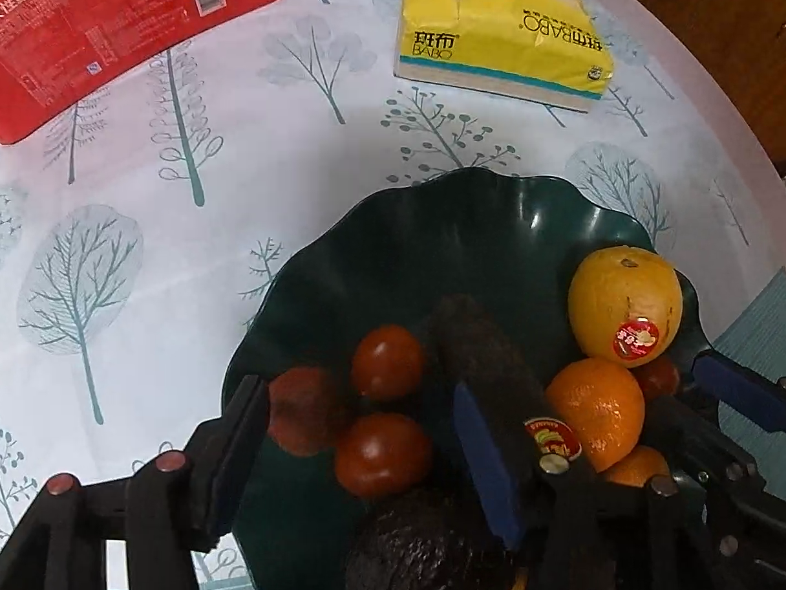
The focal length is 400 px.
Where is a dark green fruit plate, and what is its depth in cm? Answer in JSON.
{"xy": [508, 242], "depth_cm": 17.3}
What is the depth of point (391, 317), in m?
0.17
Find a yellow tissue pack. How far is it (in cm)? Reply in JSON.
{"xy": [494, 17], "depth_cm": 17.2}
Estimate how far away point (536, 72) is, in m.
0.19
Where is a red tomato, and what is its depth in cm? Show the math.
Location: (390, 356)
Endpoints: (388, 325), (388, 400)
Size in pixels = 400 - 325 = 75 px
Actual size ≈ 2.8 cm
Depth = focal length * actual size / size in pixels = 400 * 2.8 / 75 = 14.9 cm
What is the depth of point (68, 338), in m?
0.17
